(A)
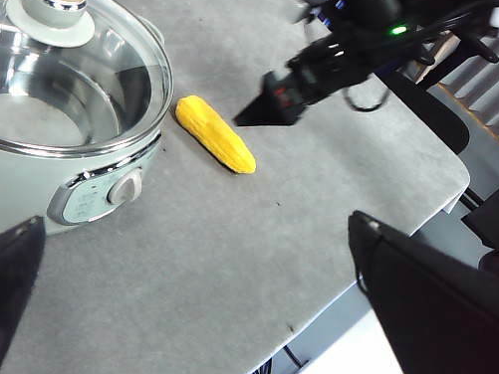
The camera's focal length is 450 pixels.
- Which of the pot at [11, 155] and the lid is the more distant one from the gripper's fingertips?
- the lid
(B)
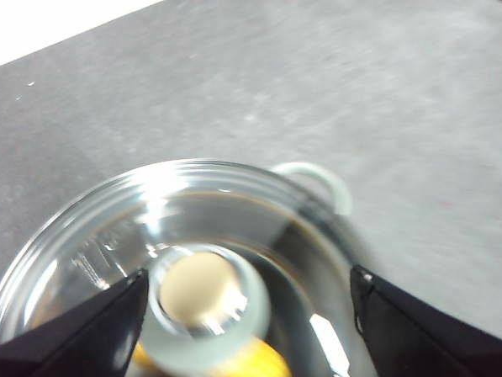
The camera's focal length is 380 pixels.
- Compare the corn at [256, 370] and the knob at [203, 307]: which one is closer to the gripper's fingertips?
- the knob
